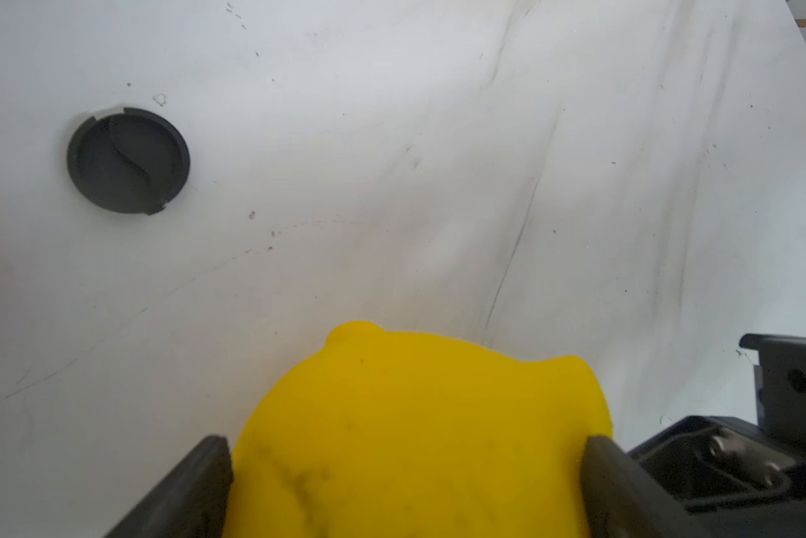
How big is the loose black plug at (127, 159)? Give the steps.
Real span ≈ 3.5 cm
Edges: (127, 108), (127, 214)
Span in the image = 214 - 108 = 106 px
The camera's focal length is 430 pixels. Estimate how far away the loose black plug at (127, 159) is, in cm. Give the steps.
Depth = focal length · real span / span in the image = 430 · 3.5 / 106 = 14.2 cm
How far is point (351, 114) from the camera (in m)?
0.195
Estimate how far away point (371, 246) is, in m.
0.186
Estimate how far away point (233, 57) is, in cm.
17.7
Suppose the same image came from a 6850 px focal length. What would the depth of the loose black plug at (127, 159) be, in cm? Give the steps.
Depth = focal length · real span / span in the image = 6850 · 3.5 / 106 = 226.2 cm
